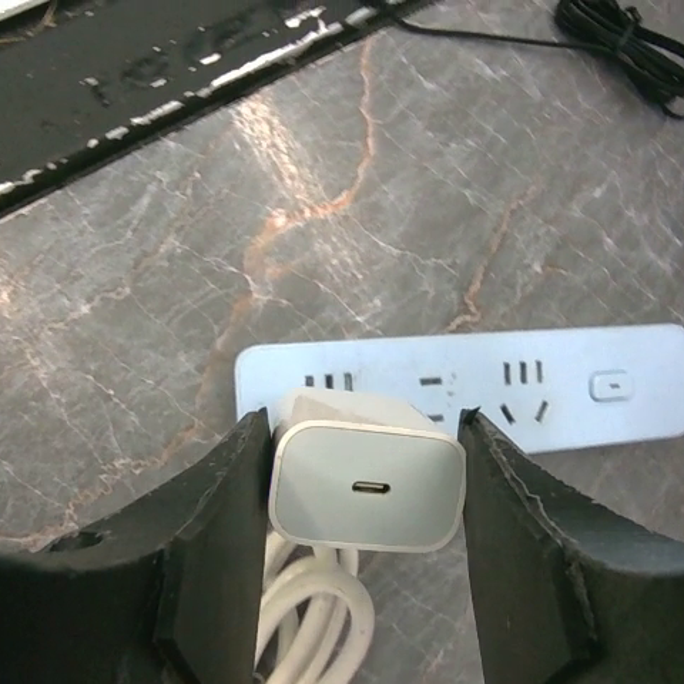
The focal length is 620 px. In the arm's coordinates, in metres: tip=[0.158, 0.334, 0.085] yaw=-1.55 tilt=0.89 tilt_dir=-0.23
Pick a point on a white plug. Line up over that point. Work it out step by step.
White plug: at (368, 483)
Where the gripper would land: (365, 413)
Error right in the picture ≈ -0.005 m
Error up in the picture ≈ -0.011 m
Picture right, in the arm's axes = (cos(yaw), sin(yaw)) = (cos(-1.55), sin(-1.55)) = (0.021, -1.000)
Picture up, in the arm's axes = (-sin(yaw), cos(yaw)) = (1.000, 0.021)
Move = error right × picture right + error up × picture up = -0.005 × (0.021, -1.000) + (-0.011) × (1.000, 0.021) = (-0.011, 0.005) m
Goal = tip + move = (0.158, 0.334) + (-0.011, 0.005) = (0.147, 0.339) m
Length of the move = √((-0.011)² + 0.005²) = 0.012 m
Lined up to begin with (within 0.02 m)? 0.012 < 0.02, so yes
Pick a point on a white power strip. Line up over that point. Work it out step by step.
White power strip: at (577, 388)
Where the gripper would land: (365, 413)
Error right in the picture ≈ 0.096 m
Error up in the picture ≈ -0.001 m
Picture right, in the arm's axes = (cos(yaw), sin(yaw)) = (cos(-1.55), sin(-1.55)) = (0.021, -1.000)
Picture up, in the arm's axes = (-sin(yaw), cos(yaw)) = (1.000, 0.021)
Move = error right × picture right + error up × picture up = 0.096 × (0.021, -1.000) + (-0.001) × (1.000, 0.021) = (0.001, -0.096) m
Goal = tip + move = (0.158, 0.334) + (0.001, -0.096) = (0.159, 0.238) m
Length of the move = √(0.001² + (-0.096)²) = 0.096 m
Lined up to begin with (within 0.02 m)? 0.096 ≥ 0.02, so no
